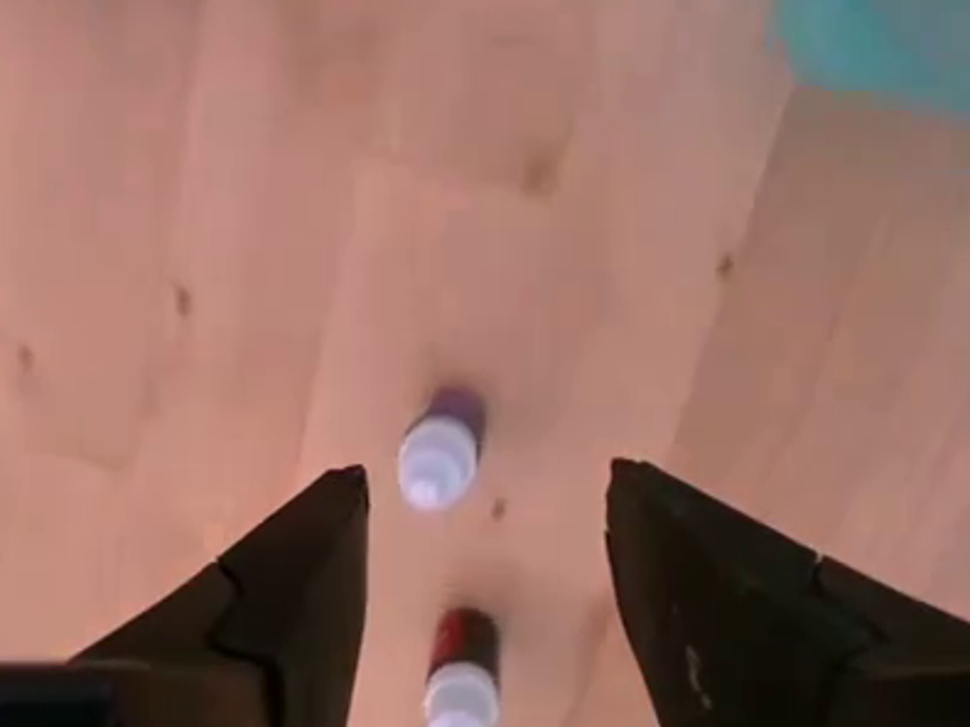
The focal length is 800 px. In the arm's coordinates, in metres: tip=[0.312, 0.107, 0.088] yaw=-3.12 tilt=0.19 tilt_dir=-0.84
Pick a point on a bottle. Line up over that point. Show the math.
Bottle: pixel (462, 671)
Going straight down, the gripper lands at: (494, 337)
Gap right in the picture ≈ -0.006 m
Gap up in the picture ≈ -0.086 m
Picture right, in the arm's axes = (cos(yaw), sin(yaw)) = (cos(-3.12), sin(-3.12)) = (-1.000, -0.022)
Picture up, in the arm's axes = (-sin(yaw), cos(yaw)) = (0.022, -1.000)
Move = gap right * picture right + gap up * picture up = -0.006 * (-1.000, -0.022) + (-0.086) * (0.022, -1.000) = (0.004, 0.086) m
Target = tip + move = (0.312, 0.107) + (0.004, 0.086) = (0.316, 0.193) m
Length of the move = sqrt(0.004^2 + 0.086^2) = 0.086 m
Lined up to begin with (within 0.02 m)? 0.086 >= 0.02, so no
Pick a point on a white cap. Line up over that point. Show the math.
White cap: pixel (440, 443)
Going straight down, the gripper lands at: (494, 337)
Gap right in the picture ≈ -0.013 m
Gap up in the picture ≈ -0.024 m
Picture right, in the arm's axes = (cos(yaw), sin(yaw)) = (cos(-3.12), sin(-3.12)) = (-1.000, -0.022)
Picture up, in the arm's axes = (-sin(yaw), cos(yaw)) = (0.022, -1.000)
Move = gap right * picture right + gap up * picture up = -0.013 * (-1.000, -0.022) + (-0.024) * (0.022, -1.000) = (0.012, 0.024) m
Target = tip + move = (0.312, 0.107) + (0.012, 0.024) = (0.324, 0.131) m
Length of the move = sqrt(0.012^2 + 0.024^2) = 0.027 m
Lined up to begin with (within 0.02 m)? 0.027 >= 0.02, so no
